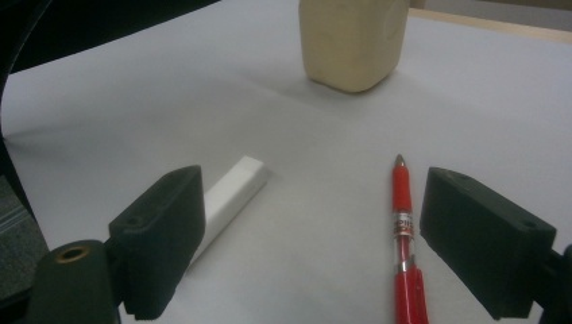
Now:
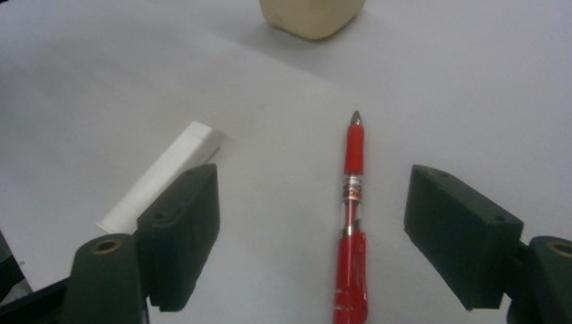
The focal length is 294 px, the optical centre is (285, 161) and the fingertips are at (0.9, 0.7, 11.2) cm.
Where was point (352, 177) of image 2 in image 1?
[403, 214]
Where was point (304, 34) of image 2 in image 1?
[343, 87]
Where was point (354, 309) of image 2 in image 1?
out of view
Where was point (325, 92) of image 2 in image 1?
[366, 137]
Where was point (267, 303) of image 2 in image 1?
out of view
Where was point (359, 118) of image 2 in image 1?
[402, 160]
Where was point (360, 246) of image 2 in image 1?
[418, 282]
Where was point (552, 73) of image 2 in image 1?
out of view
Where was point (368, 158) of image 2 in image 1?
[415, 198]
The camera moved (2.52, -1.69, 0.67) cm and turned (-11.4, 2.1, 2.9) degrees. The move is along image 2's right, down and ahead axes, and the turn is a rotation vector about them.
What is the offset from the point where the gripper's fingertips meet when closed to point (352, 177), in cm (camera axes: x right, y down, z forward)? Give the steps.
Same point in image 1: (403, 214)
Lens distortion: small
Corrected for the turn = (403, 214) rotated by (11.4, -2.1, -2.9) degrees = (390, 149)
Shift in x = 390 - 352 = 38 px
Pixels from centre = 390 - 285 = 105 px
Depth = (focal length × move right - pixels from centre × move ahead) / shift = (294 × 2.52 - 105 × 0.67) / 38 = (740.88 - 70.35) / 38 = 670.53 / 38 = 17.6 cm
Right of the camera = (x - centre x) × depth / focal length = (352 - 285) × 17.6 / 294 = 4.0 cm
Down from the camera = (y - centre y) × depth / focal length = (177 - 161) × 17.6 / 294 = 1.0 cm
Offset = (right, down, depth) - fingertips = (4.0, 1.0, 17.6) - (0.9, 0.7, 11.2) = (3.1, 0.3, 6.4) cm
Between the fingers? no
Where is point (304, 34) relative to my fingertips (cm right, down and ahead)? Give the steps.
Same point in image 1: (343, 87)
Lens distortion: small
Corrected for the turn = (343, 87) rotated by (11.4, -2.1, -2.9) degrees = (330, 18)
Shift in x = 330 - 304 = 26 px
Pixels from centre = 330 - 285 = 45 px
Depth = (focal length × move right - pixels from centre × move ahead) / shift = (294 × 2.52 - 45 × 0.67) / 26 = (740.88 - 30.15) / 26 = 710.73 / 26 = 27.3 cm
Right of the camera = (x - centre x) × depth / focal length = (304 - 285) × 27.3 / 294 = 1.8 cm
Down from the camera = (y - centre y) × depth / focal length = (34 - 161) × 27.3 / 294 = -11.8 cm
Offset = (right, down, depth) - fingertips = (1.8, -11.8, 27.3) - (0.9, 0.7, 11.2) = (0.9, -12.5, 16.1) cm
Between the fingers? no
